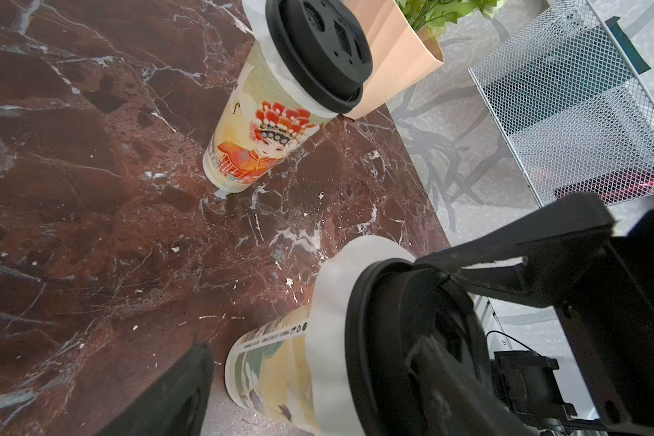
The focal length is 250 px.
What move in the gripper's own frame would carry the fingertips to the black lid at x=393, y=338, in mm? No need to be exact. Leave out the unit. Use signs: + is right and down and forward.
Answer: 31, -5, 3
